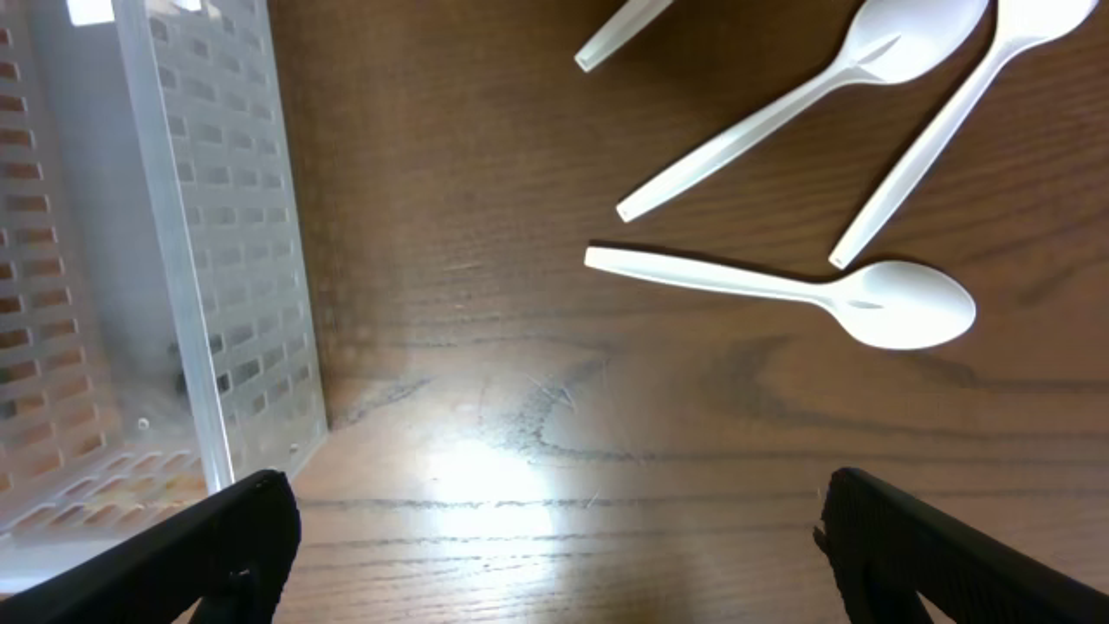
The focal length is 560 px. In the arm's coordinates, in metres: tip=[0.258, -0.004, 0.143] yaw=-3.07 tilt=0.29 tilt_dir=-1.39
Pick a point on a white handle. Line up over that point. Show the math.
White handle: at (655, 267)
Where the gripper would land: (563, 339)
Offset right in the picture ≈ 0.039 m
Offset up in the picture ≈ 0.031 m
Picture right, in the arm's axes = (cos(yaw), sin(yaw)) = (cos(-3.07), sin(-3.07)) = (-0.997, -0.072)
Picture up, in the arm's axes = (-sin(yaw), cos(yaw)) = (0.072, -0.997)
Move = offset right × picture right + offset up × picture up = 0.039 × (-0.997, -0.072) + 0.031 × (0.072, -0.997) = (-0.037, -0.034) m
New position = tip + move = (0.258, -0.004) + (-0.037, -0.034) = (0.221, -0.038) m
Distance to move = √((-0.037)² + (-0.034)²) = 0.050 m
Lined up before the move (within 0.02 m)? 0.050 ≥ 0.02, so no
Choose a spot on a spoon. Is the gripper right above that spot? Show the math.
Spoon: at (903, 309)
Where the gripper would land: (563, 339)
Offset right in the picture ≈ 0.144 m
Offset up in the picture ≈ 0.015 m
Picture right, in the arm's axes = (cos(yaw), sin(yaw)) = (cos(-3.07), sin(-3.07)) = (-0.997, -0.072)
Picture up, in the arm's axes = (-sin(yaw), cos(yaw)) = (0.072, -0.997)
Move = offset right × picture right + offset up × picture up = 0.144 × (-0.997, -0.072) + 0.015 × (0.072, -0.997) = (-0.142, -0.025) m
New position = tip + move = (0.258, -0.004) + (-0.142, -0.025) = (0.116, -0.029) m
Distance to move = √((-0.142)² + (-0.025)²) = 0.144 m
Lined up (within 0.02 m)? 0.144 ≥ 0.02, so no
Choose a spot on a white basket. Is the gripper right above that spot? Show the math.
White basket: at (163, 397)
Where the gripper would land: (563, 339)
Offset right in the picture ≈ -0.189 m
Offset up in the picture ≈ -0.031 m
Picture right, in the arm's axes = (cos(yaw), sin(yaw)) = (cos(-3.07), sin(-3.07)) = (-0.997, -0.072)
Picture up, in the arm's axes = (-sin(yaw), cos(yaw)) = (0.072, -0.997)
Move = offset right × picture right + offset up × picture up = -0.189 × (-0.997, -0.072) + (-0.031) × (0.072, -0.997) = (0.186, 0.045) m
New position = tip + move = (0.258, -0.004) + (0.186, 0.045) = (0.444, 0.041) m
Distance to move = √(0.186² + 0.045²) = 0.191 m
Lined up (within 0.02 m)? 0.191 ≥ 0.02, so no
